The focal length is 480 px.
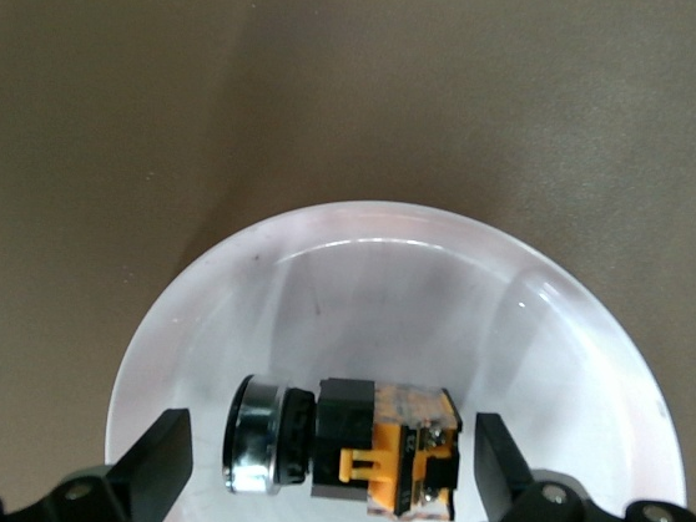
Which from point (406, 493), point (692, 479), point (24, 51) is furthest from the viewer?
point (24, 51)

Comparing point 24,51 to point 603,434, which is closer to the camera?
point 603,434

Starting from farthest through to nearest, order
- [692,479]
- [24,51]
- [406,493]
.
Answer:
[24,51]
[692,479]
[406,493]

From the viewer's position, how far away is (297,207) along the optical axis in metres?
0.170

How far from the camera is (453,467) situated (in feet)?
0.433

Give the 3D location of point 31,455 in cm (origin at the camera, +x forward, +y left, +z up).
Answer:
(20.8, 13.2, -8.1)

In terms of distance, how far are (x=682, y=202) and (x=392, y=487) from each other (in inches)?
4.83

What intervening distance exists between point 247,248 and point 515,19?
0.371 feet

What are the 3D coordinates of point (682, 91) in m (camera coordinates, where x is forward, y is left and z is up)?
(0.140, -0.102, 0.052)

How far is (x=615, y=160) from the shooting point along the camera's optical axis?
0.481 feet

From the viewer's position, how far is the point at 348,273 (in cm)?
16.4

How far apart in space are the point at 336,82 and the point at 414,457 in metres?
0.120

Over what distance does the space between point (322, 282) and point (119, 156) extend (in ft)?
0.299

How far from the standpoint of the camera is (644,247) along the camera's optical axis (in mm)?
148

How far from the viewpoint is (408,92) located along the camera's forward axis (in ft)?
0.516

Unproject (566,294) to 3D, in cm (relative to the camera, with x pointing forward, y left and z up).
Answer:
(13.8, -6.4, -1.0)

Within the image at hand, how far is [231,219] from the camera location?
17.6cm

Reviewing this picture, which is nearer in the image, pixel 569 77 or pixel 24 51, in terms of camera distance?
pixel 569 77

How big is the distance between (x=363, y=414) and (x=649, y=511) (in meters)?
0.071

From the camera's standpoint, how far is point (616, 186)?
0.147 meters

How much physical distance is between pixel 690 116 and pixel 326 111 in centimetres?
11.5

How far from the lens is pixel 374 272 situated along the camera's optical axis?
6.39 inches

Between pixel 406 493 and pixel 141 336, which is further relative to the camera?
pixel 141 336
